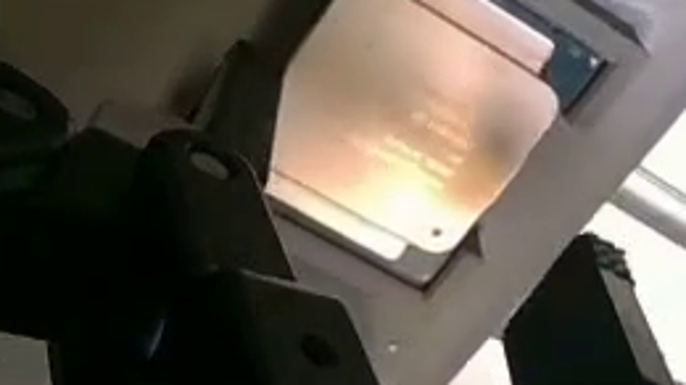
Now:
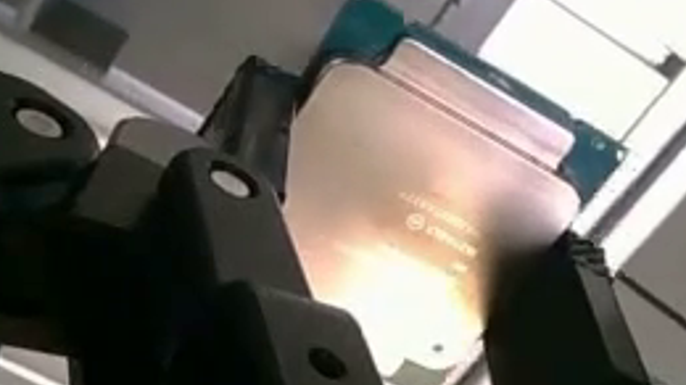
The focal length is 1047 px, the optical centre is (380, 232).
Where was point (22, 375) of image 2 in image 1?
out of view
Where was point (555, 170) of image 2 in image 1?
moved
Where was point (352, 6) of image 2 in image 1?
moved
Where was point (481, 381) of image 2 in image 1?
out of view
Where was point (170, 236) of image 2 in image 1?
on the gripper
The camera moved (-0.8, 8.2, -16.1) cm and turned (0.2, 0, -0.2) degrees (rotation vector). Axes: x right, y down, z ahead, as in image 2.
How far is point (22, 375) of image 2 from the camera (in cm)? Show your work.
In image 1: out of view, so can't triangulate
Depth by eye ≈ 45.3 cm
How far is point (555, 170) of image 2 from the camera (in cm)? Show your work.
In image 1: it moved, so can't triangulate
Depth by eye ≈ 14.3 cm
